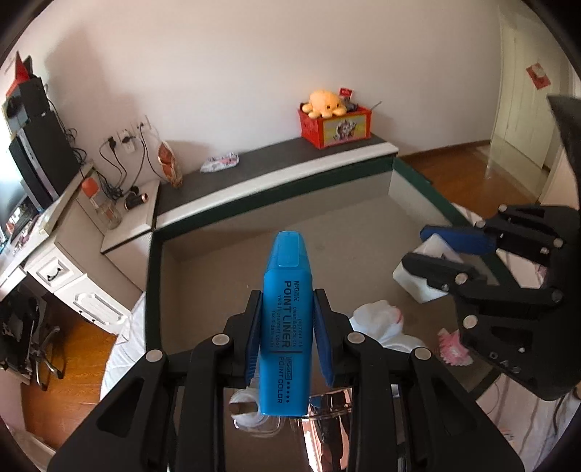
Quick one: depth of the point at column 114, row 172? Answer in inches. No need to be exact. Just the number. 33
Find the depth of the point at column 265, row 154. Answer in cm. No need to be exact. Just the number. 102
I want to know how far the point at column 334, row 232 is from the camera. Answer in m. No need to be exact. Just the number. 0.23
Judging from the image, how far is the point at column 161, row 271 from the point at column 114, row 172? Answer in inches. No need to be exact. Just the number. 42
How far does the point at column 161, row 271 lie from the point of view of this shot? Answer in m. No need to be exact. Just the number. 0.18
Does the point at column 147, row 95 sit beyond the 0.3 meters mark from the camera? Yes.
